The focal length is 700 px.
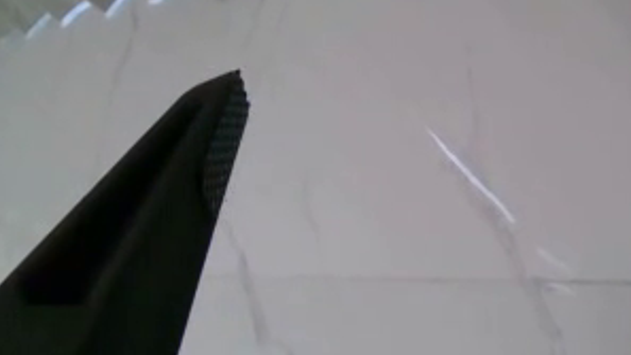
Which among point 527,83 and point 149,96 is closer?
point 527,83

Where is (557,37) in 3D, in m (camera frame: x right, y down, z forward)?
(0.361, -0.209, 0.982)

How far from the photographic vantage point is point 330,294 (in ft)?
3.391

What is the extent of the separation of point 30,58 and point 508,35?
1.521 meters

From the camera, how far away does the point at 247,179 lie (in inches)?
49.83

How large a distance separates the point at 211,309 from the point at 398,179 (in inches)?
14.44

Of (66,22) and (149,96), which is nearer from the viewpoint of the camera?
(149,96)

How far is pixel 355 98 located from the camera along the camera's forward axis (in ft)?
3.923

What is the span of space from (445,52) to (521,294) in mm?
448

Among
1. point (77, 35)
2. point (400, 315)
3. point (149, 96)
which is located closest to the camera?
point (400, 315)

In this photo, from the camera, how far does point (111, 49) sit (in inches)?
71.85

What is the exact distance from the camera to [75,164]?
1.651 m

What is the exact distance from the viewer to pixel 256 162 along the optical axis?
127.1 cm

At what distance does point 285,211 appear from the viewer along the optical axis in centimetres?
116.9

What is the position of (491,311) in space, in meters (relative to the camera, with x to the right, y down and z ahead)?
(0.220, 0.168, 0.855)

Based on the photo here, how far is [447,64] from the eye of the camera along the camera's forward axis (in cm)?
109.9

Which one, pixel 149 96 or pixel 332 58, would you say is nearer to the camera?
pixel 332 58

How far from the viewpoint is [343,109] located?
3.948 ft

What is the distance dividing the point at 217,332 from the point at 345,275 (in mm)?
239

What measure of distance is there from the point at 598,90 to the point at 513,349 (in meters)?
0.365

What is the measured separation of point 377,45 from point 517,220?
0.474m

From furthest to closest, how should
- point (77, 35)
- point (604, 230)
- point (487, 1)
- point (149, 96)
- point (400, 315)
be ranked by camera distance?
point (77, 35)
point (149, 96)
point (487, 1)
point (400, 315)
point (604, 230)

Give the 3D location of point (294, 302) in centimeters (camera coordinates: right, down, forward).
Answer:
(-2.7, 18.4, 106.9)
